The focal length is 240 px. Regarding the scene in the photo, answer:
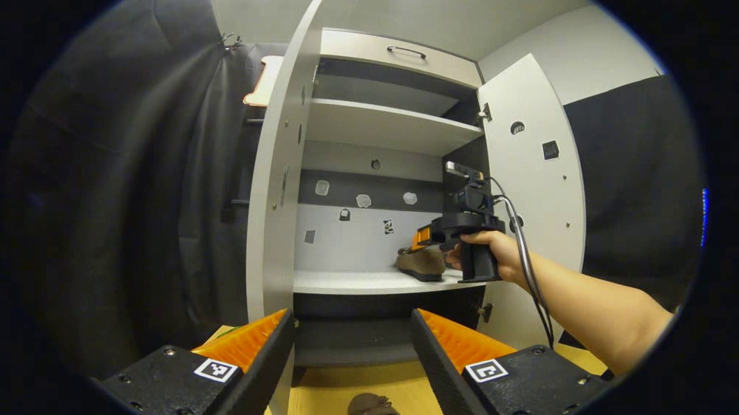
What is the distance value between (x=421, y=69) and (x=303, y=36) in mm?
414

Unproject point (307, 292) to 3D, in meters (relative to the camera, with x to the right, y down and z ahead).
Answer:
(-0.110, 0.173, 0.388)

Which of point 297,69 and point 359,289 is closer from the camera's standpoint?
point 297,69

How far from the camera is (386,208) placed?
73.1 cm

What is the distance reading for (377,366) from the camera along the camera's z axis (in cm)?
49.2

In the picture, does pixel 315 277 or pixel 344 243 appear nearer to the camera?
pixel 315 277

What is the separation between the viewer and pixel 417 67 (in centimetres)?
50.3

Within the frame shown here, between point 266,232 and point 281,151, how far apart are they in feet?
0.311

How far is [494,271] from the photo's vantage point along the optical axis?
294mm

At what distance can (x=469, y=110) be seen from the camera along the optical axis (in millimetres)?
585

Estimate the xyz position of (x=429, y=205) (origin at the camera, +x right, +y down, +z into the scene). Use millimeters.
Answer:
(200, -7, 763)

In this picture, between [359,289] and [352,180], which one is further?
[352,180]

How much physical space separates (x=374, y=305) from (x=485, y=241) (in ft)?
1.504

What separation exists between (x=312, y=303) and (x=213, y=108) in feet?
2.692

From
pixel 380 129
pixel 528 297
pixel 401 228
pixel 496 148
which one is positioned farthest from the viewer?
pixel 401 228

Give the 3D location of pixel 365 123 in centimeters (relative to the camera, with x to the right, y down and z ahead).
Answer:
(-0.8, -24.4, 57.1)

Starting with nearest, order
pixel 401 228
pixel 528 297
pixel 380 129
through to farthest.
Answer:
pixel 528 297, pixel 380 129, pixel 401 228

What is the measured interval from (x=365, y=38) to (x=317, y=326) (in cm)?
90.5

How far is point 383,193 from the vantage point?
0.732 metres

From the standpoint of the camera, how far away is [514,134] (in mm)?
423

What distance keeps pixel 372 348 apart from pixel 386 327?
5.58 inches

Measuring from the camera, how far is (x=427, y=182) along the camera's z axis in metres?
0.765

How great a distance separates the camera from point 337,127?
0.598 metres
